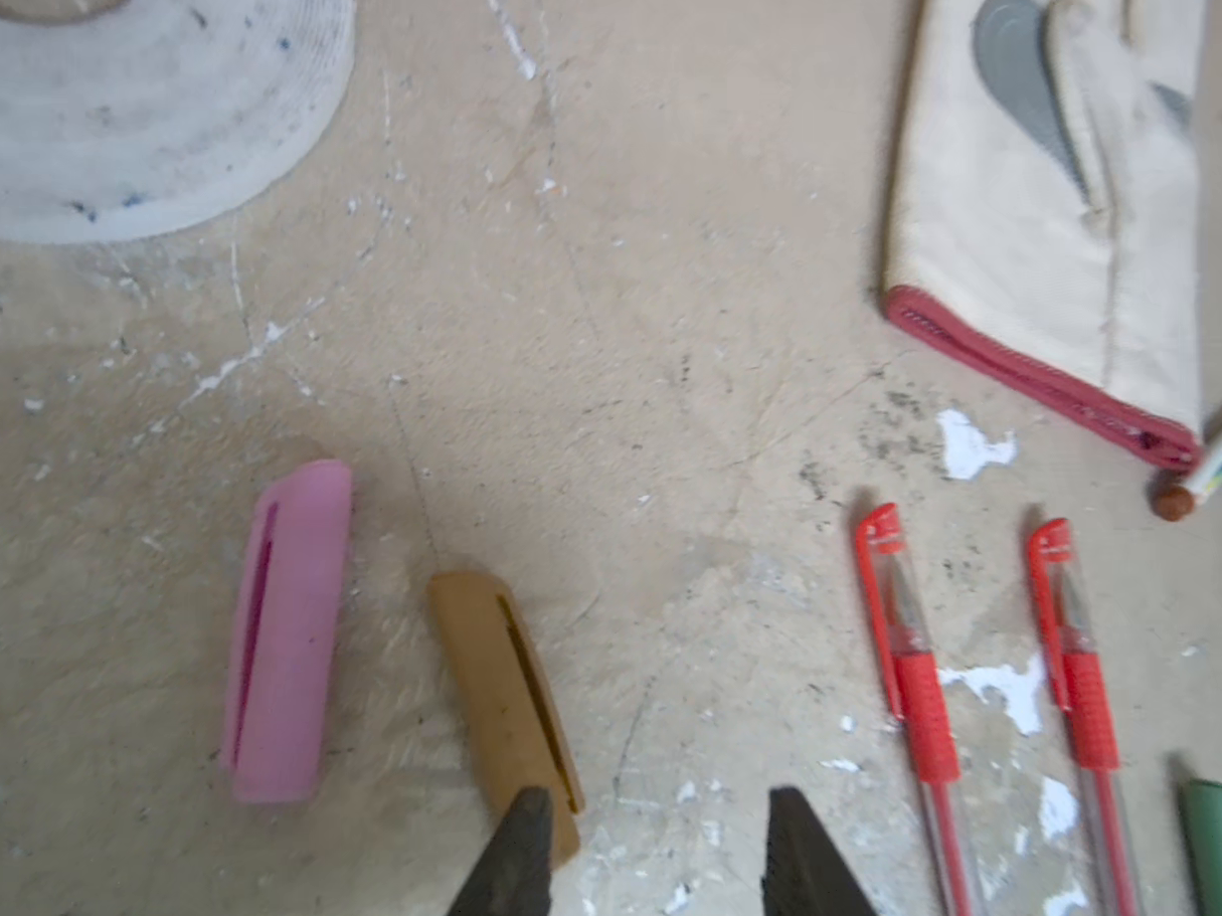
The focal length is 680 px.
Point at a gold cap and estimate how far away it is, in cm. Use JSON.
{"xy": [503, 698], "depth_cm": 13.2}
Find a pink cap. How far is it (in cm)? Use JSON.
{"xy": [289, 629], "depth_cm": 12.3}
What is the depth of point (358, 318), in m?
0.15
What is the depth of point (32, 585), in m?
0.12
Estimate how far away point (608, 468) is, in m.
0.16
